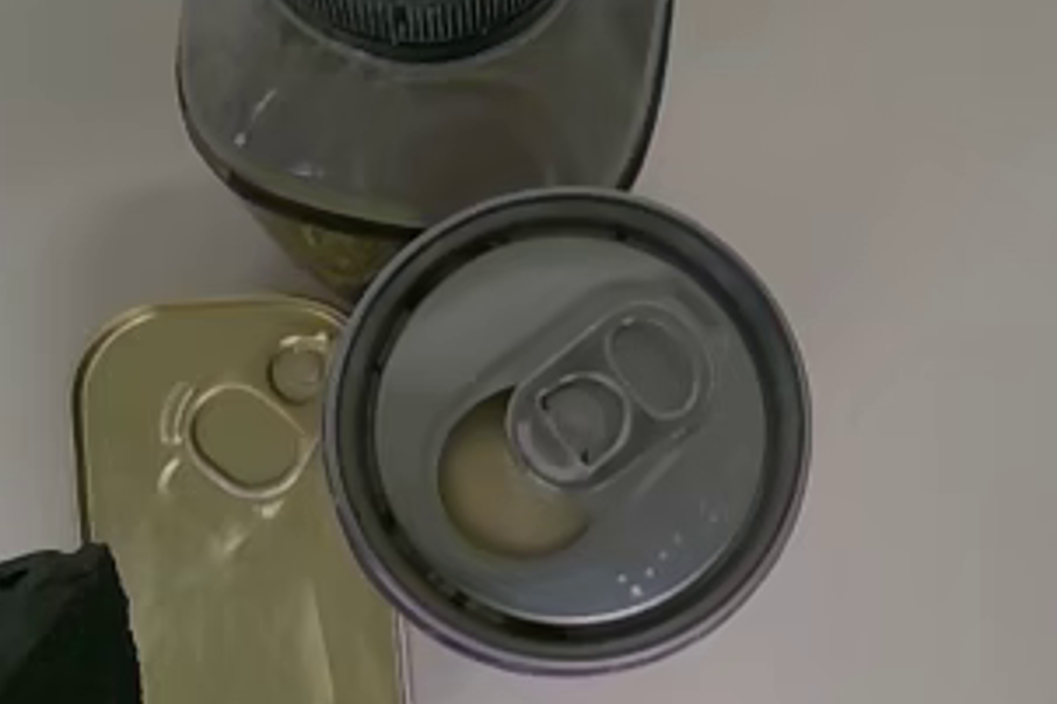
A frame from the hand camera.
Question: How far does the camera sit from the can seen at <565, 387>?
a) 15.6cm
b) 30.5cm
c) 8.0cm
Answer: a)

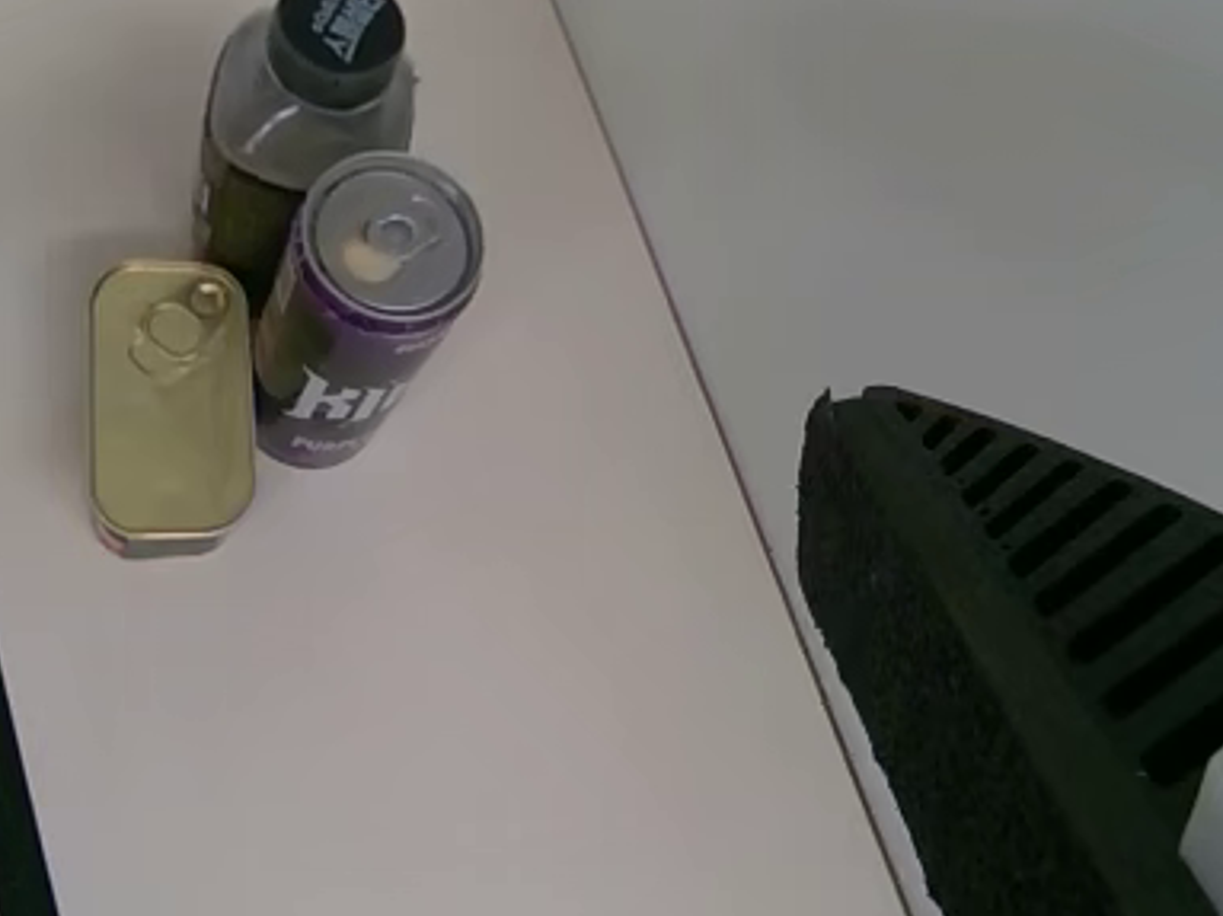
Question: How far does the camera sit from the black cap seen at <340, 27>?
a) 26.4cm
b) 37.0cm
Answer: b)

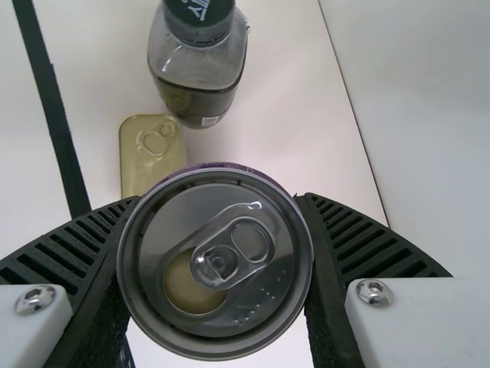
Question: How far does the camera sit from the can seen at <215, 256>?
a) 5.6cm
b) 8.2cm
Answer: b)

